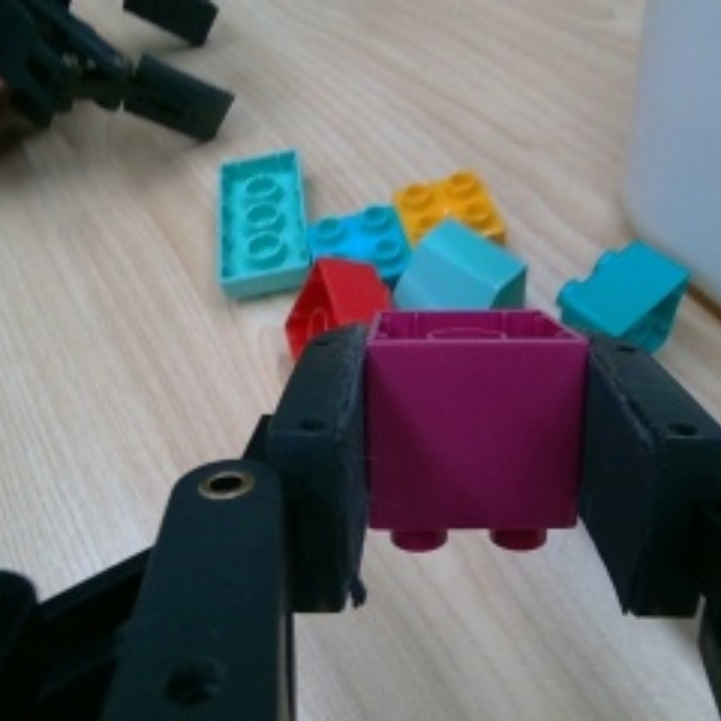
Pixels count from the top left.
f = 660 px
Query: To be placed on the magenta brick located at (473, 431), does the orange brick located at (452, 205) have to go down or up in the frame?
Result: Down
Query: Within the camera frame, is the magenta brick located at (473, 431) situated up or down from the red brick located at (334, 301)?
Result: Down
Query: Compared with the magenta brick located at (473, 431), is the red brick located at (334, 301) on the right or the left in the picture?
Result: Left
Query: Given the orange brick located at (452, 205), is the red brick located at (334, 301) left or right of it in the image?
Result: Left
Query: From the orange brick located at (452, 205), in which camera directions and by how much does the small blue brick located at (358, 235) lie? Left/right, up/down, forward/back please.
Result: 3.1cm left; 1.1cm down; 0.3cm back
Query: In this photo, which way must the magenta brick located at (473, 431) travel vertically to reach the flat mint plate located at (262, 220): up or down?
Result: Up
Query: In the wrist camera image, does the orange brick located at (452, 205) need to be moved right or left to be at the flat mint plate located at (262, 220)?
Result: Left
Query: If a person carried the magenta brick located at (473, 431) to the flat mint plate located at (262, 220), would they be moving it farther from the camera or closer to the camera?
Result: Farther
